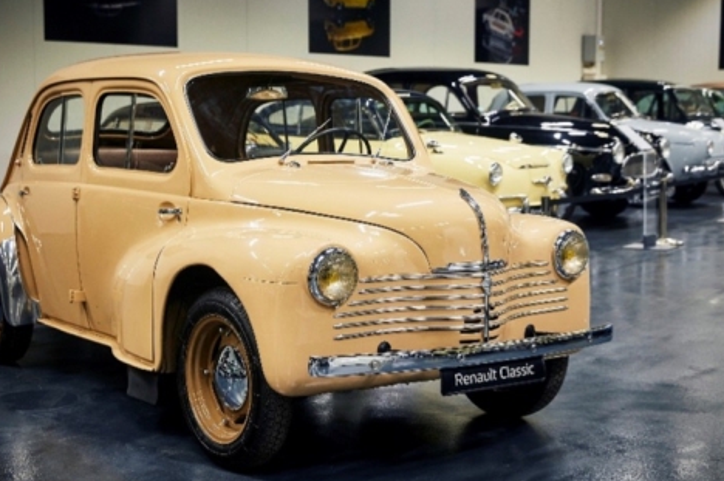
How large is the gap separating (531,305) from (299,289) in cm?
118

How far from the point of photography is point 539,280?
17.1ft

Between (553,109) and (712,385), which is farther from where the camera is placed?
(553,109)

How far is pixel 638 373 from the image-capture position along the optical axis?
6561 millimetres

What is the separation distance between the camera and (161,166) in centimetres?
562

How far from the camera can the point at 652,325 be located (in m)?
7.98

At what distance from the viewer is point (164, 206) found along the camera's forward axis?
5.43 m

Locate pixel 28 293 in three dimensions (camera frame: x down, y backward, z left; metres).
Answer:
(0.28, -6.37, 1.78)

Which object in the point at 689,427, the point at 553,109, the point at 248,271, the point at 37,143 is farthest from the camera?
the point at 553,109

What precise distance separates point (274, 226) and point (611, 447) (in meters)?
1.75

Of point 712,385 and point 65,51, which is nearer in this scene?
point 712,385

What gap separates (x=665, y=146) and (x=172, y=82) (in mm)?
10311

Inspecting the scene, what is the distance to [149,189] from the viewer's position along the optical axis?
5.57 m

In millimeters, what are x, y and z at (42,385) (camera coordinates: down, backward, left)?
(762, -6249, 1675)

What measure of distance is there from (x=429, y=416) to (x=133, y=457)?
1451 mm

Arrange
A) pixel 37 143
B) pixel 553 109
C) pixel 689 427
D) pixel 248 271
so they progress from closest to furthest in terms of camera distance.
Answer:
pixel 248 271 < pixel 689 427 < pixel 37 143 < pixel 553 109

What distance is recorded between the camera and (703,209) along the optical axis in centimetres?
1625

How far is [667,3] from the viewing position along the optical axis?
2783 cm

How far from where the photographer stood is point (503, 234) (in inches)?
199

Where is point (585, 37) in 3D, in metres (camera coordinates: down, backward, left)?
(-4.61, -27.04, -5.08)

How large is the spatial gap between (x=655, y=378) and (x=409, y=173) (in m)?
1.94

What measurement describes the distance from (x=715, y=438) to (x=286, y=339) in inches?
82.3
